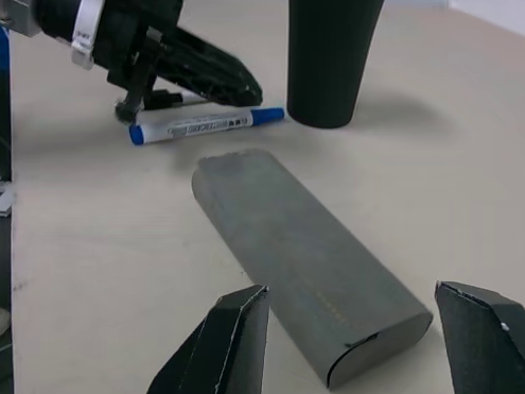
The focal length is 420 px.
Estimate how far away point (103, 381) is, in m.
0.17
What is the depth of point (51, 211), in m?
0.25
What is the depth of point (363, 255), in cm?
20.3
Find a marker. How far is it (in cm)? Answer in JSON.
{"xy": [142, 133], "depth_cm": 30.4}
